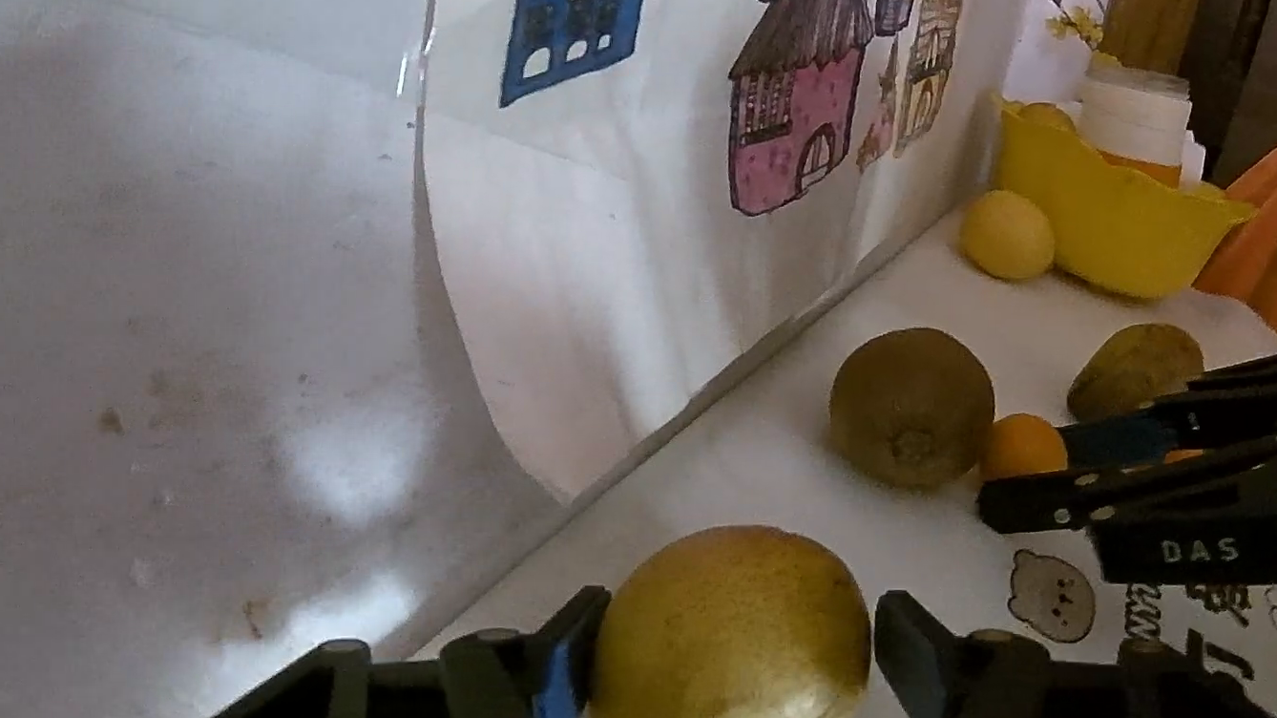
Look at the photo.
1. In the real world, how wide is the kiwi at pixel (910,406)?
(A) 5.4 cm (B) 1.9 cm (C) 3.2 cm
(A) 5.4 cm
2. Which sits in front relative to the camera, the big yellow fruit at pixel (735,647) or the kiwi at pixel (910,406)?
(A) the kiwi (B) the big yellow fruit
(B) the big yellow fruit
